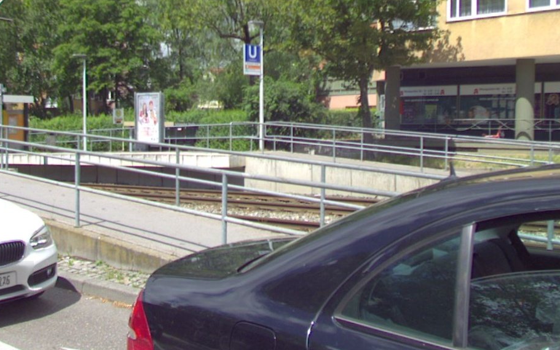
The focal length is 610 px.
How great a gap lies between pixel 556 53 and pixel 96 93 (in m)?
34.5

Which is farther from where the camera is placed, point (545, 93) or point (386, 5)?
point (545, 93)

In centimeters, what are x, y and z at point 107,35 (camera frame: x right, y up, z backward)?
(-1447, 1126, -4957)

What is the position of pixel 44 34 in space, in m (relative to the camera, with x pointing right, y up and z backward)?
(-20.76, 12.02, -51.75)

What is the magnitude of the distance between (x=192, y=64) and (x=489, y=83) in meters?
38.6

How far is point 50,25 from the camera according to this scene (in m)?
61.8

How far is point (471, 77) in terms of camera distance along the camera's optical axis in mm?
30381

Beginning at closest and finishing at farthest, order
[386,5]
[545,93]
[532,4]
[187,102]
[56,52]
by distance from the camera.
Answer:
[386,5] < [532,4] < [545,93] < [56,52] < [187,102]

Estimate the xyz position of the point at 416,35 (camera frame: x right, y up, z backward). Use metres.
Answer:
(5.51, 5.52, -25.40)

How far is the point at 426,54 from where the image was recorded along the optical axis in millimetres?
27778

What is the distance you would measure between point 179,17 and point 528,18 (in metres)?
19.2

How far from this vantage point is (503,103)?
2991cm

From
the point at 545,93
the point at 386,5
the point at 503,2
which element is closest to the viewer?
the point at 386,5

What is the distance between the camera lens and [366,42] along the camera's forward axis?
27232 mm

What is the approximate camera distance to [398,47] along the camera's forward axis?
28.6 meters

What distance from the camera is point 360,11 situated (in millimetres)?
25673

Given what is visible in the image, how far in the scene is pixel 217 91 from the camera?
57.7 m

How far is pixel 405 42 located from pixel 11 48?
37.8m

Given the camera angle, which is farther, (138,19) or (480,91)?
(138,19)

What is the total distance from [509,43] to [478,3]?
2.40 metres

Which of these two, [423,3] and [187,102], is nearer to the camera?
[423,3]

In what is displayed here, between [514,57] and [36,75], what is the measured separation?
39071 millimetres

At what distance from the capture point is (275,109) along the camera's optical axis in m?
30.4
